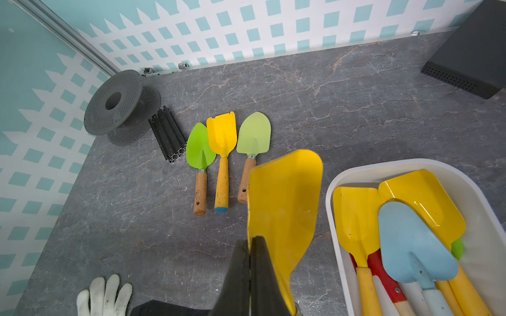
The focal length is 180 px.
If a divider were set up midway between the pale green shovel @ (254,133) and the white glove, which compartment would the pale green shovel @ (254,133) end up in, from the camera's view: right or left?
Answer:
right
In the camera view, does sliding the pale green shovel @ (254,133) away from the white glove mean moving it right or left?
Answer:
right
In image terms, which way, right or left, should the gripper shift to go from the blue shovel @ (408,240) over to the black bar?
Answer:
left
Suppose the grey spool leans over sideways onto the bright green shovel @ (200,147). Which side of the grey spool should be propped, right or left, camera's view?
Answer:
right
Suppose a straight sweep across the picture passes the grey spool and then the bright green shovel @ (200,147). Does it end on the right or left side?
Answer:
right
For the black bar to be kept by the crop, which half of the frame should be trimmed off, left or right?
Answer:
right
